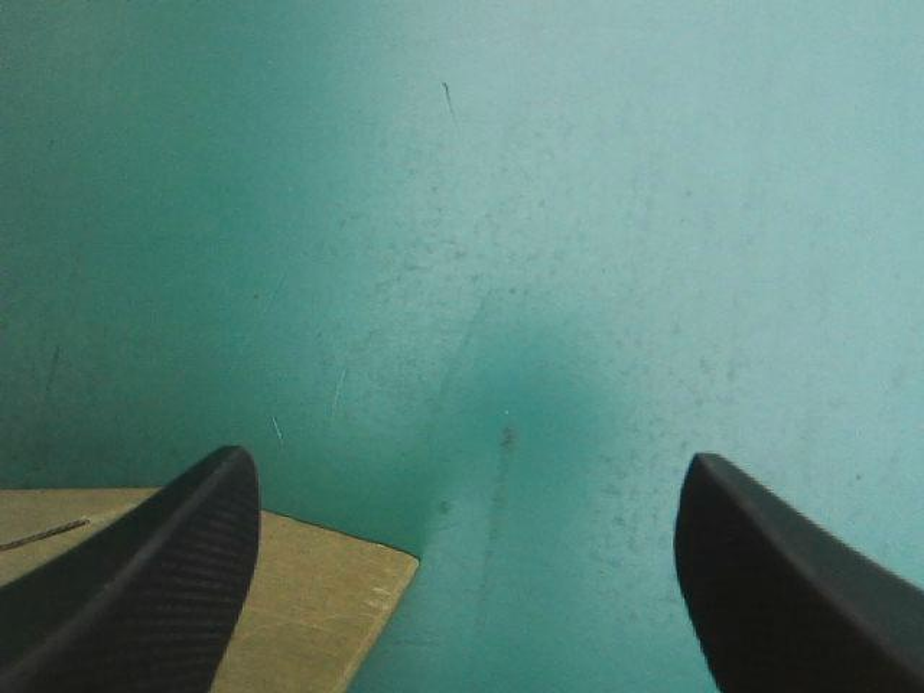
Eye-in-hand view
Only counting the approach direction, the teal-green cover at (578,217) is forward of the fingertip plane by 179 mm.
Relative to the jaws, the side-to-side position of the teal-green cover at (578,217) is 46 mm to the right.
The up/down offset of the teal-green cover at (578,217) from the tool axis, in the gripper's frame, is 8 mm up.
